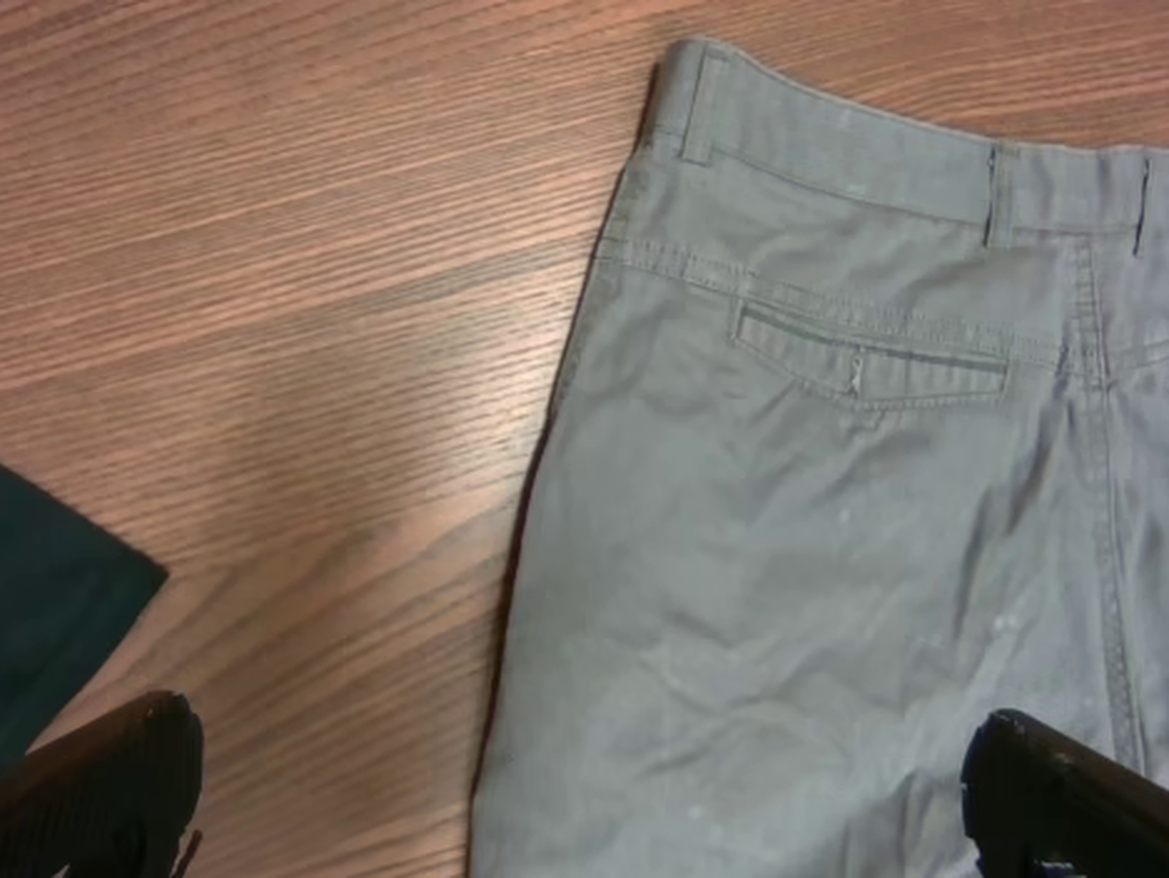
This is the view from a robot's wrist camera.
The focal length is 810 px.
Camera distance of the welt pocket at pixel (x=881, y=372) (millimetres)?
367 millimeters
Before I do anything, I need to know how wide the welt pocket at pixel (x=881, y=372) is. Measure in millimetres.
33 millimeters
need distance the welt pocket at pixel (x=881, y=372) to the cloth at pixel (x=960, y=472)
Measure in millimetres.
60 millimeters
